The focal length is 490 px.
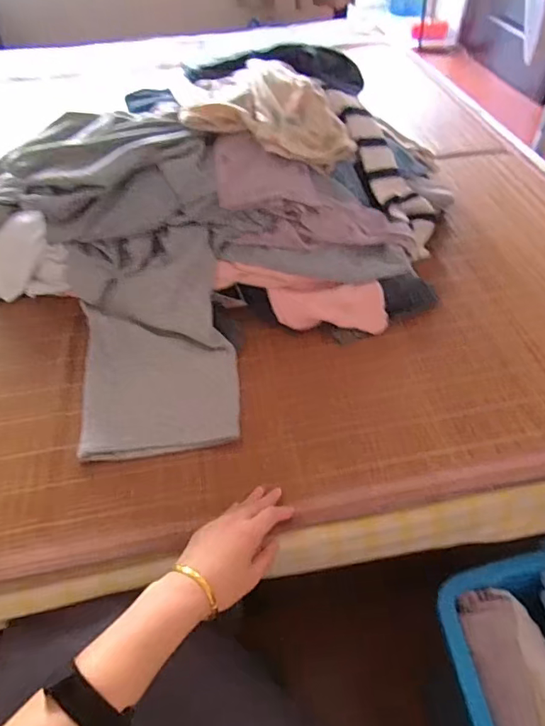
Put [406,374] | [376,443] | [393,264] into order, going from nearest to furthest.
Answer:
[376,443]
[406,374]
[393,264]

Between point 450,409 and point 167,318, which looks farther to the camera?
point 167,318

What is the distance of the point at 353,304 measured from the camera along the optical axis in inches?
27.98

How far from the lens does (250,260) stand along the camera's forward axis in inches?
27.49

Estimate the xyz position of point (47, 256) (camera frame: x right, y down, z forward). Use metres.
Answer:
(-0.341, -0.161, 0.734)

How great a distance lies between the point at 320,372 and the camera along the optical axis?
2.209ft

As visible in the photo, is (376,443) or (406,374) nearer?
(376,443)

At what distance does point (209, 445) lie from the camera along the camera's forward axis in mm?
593

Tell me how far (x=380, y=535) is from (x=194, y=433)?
0.816 ft

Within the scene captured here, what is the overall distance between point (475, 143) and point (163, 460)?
94.2 cm

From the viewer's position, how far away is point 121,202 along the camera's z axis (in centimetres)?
65.5

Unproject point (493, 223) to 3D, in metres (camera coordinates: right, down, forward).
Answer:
(0.399, -0.253, 0.878)

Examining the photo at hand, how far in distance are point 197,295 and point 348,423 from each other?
276 mm

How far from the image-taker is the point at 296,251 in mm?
689

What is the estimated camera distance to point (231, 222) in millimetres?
684

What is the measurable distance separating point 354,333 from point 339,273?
0.296 ft

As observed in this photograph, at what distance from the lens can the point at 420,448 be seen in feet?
1.93

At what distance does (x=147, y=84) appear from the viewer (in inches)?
55.60

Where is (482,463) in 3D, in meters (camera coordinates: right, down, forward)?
(0.242, 0.117, 0.560)

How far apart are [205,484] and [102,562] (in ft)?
0.43

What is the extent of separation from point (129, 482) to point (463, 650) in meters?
0.43

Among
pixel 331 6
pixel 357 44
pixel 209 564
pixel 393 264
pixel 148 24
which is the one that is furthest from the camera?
pixel 331 6

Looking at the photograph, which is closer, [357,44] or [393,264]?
[393,264]
